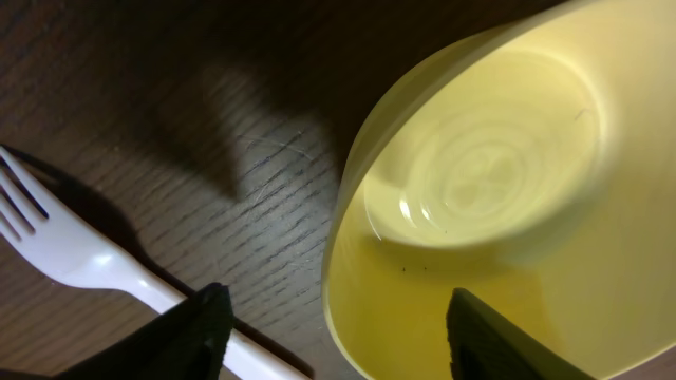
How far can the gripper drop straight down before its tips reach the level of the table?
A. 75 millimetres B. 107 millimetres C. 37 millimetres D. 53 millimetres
C. 37 millimetres
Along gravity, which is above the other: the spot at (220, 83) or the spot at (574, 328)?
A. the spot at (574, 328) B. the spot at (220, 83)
A. the spot at (574, 328)
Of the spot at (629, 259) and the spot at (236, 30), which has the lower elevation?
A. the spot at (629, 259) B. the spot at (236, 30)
B. the spot at (236, 30)
